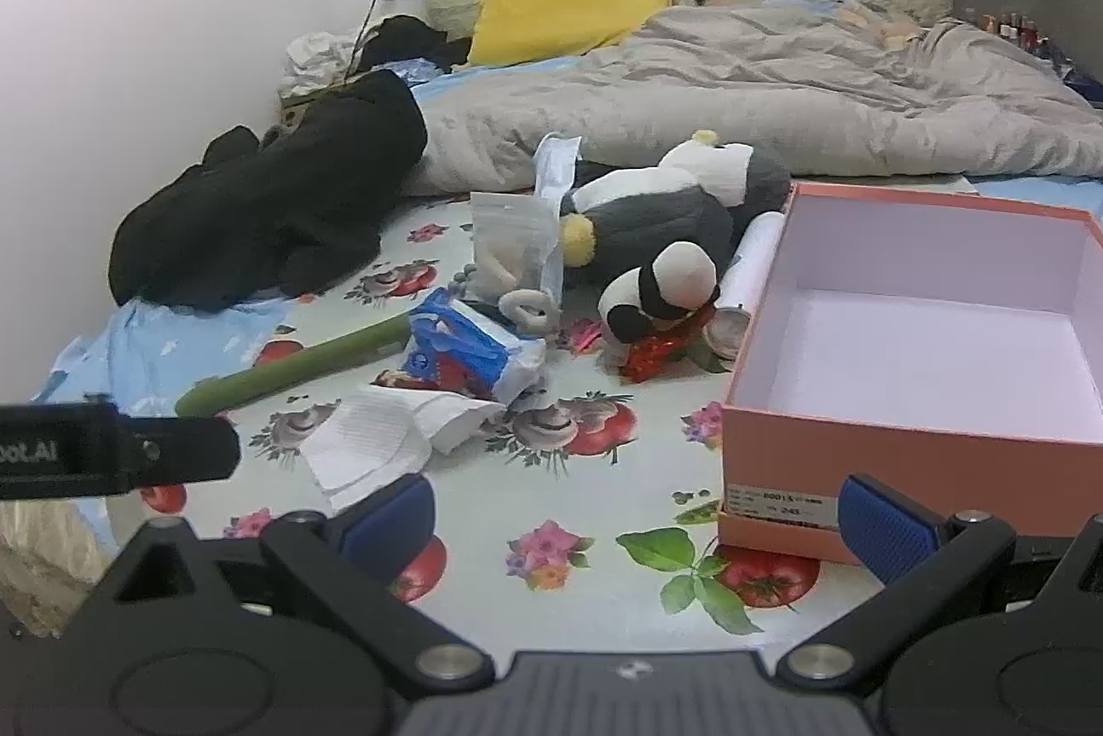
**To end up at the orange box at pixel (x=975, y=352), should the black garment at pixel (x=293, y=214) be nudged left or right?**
Right

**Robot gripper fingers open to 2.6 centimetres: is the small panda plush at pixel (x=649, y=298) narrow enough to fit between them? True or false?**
False

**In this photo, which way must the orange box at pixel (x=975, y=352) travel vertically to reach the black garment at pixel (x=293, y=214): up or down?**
Up

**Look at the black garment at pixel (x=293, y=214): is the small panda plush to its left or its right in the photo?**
Right

